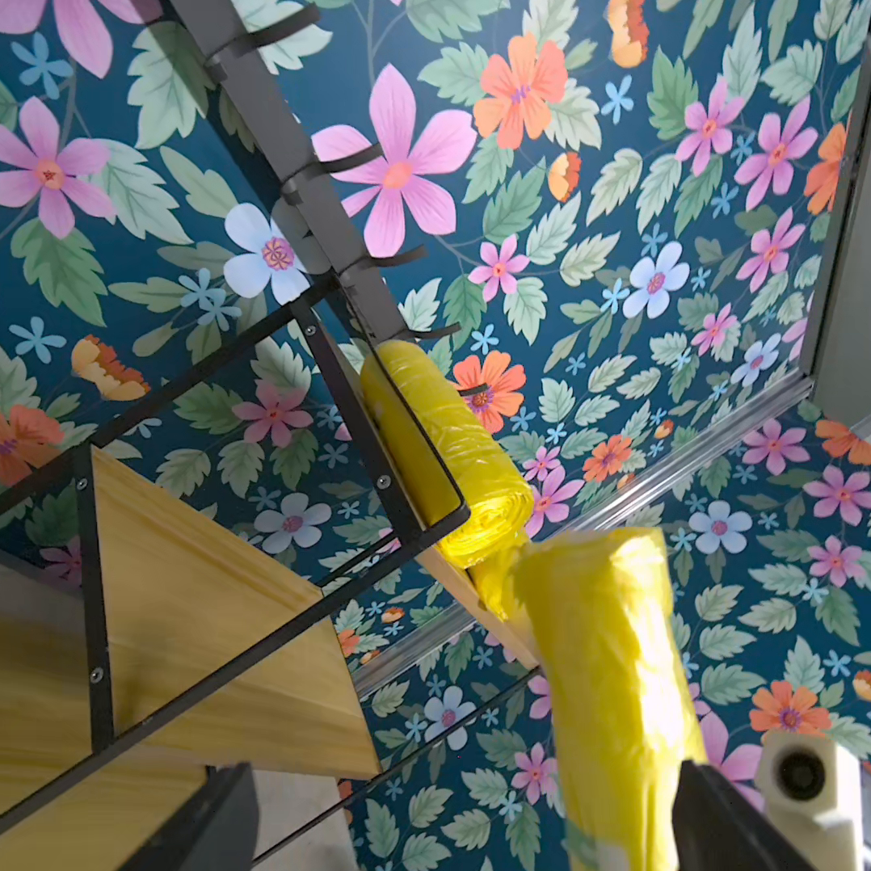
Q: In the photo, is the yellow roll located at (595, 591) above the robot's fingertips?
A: Yes.
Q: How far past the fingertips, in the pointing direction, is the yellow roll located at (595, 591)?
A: 77 mm.
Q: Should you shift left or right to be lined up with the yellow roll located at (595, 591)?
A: Right.
